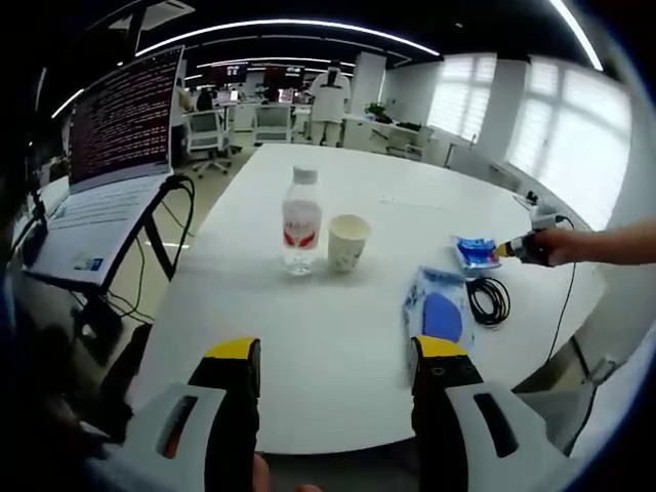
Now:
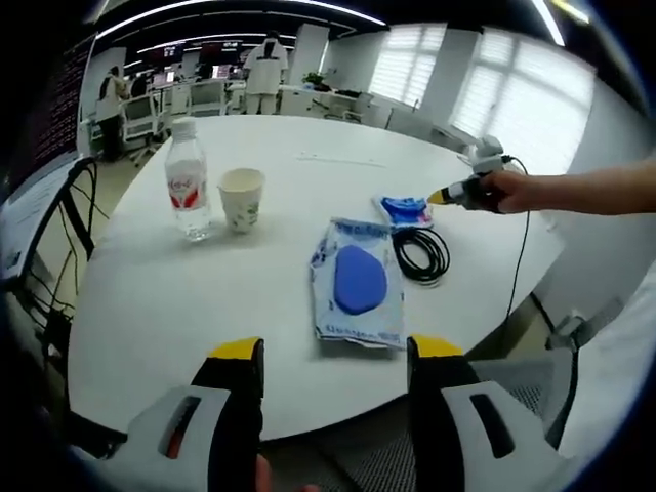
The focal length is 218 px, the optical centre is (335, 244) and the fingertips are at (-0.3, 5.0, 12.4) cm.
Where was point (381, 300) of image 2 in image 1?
[457, 341]
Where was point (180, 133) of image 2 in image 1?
[304, 178]
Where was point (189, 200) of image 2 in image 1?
[304, 241]
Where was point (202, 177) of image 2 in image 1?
[319, 222]
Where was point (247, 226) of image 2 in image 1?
[350, 267]
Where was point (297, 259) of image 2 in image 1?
[393, 302]
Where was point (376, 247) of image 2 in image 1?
[454, 294]
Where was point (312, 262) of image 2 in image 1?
[405, 306]
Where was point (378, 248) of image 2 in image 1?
[456, 295]
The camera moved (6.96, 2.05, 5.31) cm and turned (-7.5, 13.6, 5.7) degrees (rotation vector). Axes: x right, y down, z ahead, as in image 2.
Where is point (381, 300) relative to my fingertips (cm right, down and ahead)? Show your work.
In image 1: (457, 341)
Lens distortion: too large to triangulate
Estimated depth ≈ 27.5 cm
Right of the camera ≈ 6.1 cm
Down from the camera ≈ 7.3 cm
Offset = (right, down, depth) - fingertips = (6.1, 7.3, 27.5) - (-0.3, 5.0, 12.4) = (6.4, 2.3, 15.1) cm
Would the fingertips close on that exact spot? no
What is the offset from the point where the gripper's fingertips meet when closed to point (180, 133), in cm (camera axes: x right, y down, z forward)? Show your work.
In image 1: (304, 178)
Lens distortion: too large to triangulate
Estimated depth ≈ 17.8 cm
Right of the camera ≈ -17.7 cm
Down from the camera ≈ -12.8 cm
Offset = (right, down, depth) - fingertips = (-17.7, -12.8, 17.8) - (-0.3, 5.0, 12.4) = (-17.4, -17.8, 5.4) cm
Would the fingertips close on that exact spot? no
